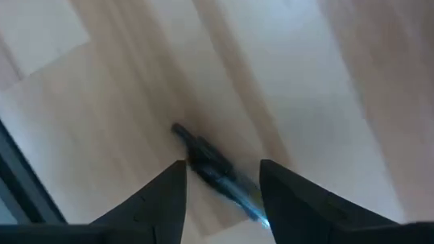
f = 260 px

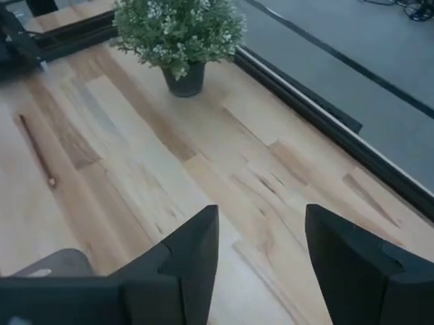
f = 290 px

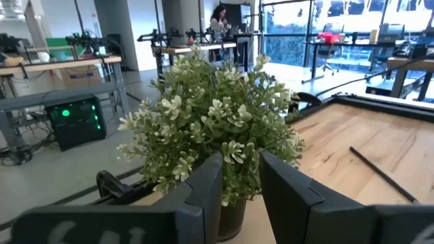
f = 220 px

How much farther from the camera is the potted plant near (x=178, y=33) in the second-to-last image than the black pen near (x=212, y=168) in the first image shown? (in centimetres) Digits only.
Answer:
28
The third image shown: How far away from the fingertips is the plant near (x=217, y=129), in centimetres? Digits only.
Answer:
8
